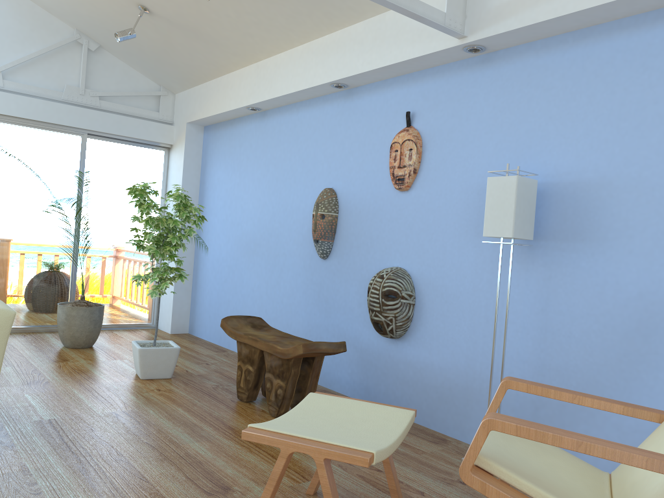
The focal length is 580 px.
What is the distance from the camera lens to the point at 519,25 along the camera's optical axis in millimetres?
2869

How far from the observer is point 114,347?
5.09 m

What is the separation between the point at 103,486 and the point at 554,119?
8.78 ft

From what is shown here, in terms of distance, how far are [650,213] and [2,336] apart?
2945 millimetres

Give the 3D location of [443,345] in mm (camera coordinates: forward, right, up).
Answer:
(3389, 655, -567)

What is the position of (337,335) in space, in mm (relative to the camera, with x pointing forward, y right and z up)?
(4160, 40, -626)

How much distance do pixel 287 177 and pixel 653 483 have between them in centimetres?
363

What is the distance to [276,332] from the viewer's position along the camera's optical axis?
3858mm

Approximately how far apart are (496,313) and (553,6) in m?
1.50

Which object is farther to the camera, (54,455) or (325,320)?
(325,320)

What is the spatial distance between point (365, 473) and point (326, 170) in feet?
7.76

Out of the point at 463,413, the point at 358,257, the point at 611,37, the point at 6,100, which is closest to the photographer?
the point at 611,37

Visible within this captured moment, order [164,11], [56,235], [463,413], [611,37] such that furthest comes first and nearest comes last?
[56,235] → [164,11] → [463,413] → [611,37]

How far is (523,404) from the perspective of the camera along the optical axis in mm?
2954

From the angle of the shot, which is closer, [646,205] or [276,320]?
[646,205]

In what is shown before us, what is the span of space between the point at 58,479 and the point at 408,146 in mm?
2606

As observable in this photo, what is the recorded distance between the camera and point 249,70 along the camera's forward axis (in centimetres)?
498

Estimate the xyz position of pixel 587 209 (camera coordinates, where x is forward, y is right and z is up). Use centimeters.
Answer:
(275, 122, 19)

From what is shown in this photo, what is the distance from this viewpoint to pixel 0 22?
5236 mm

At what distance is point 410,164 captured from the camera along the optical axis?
11.9 ft

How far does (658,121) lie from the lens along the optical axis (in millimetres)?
2518

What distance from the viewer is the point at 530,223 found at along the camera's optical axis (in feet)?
9.37

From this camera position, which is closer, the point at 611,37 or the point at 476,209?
the point at 611,37
